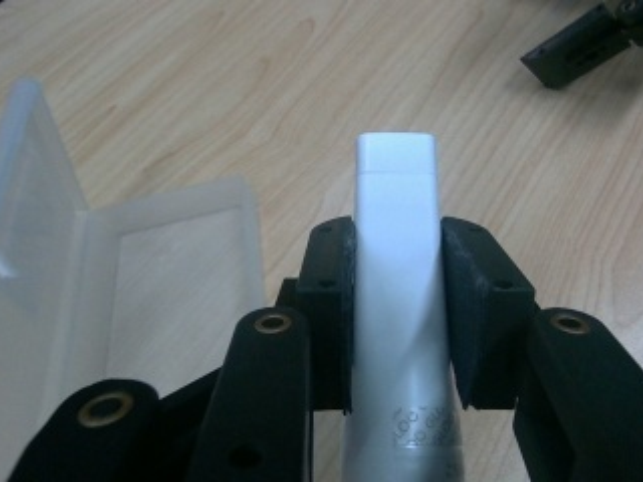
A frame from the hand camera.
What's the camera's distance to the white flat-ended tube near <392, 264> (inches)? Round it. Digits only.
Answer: 4
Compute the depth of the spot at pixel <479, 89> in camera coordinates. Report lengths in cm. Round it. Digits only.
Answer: 22
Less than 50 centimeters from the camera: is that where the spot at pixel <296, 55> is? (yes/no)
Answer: yes
